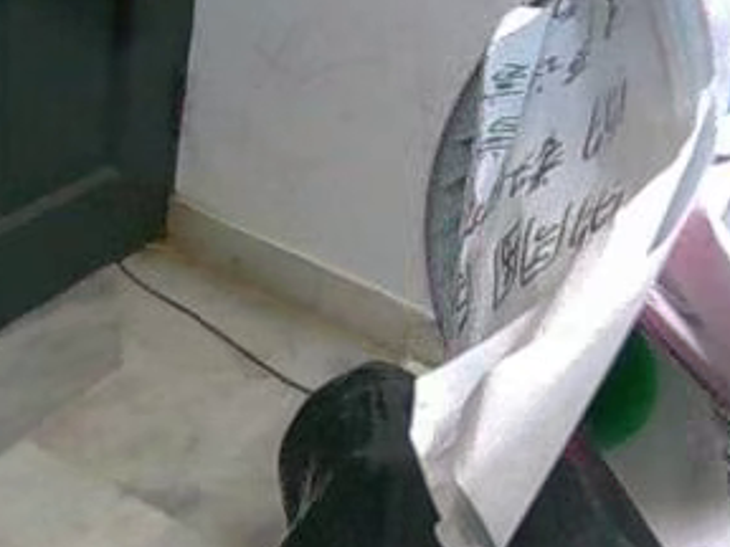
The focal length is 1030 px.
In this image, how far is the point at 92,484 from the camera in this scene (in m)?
1.099

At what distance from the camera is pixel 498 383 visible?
0.064 metres

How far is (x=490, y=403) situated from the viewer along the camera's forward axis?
0.064 metres

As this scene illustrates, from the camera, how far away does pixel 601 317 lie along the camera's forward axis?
66mm

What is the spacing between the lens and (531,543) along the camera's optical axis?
63mm

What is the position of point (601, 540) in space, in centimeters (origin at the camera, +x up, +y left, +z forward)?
(-1.7, -1.5, 6.3)

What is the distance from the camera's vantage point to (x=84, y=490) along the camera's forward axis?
1090 millimetres

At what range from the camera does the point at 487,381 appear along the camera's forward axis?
65 mm

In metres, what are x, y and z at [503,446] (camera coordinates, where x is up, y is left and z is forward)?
(-0.011, -0.009, 0.063)

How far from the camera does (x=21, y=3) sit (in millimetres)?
1130

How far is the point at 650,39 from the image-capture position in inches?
3.32
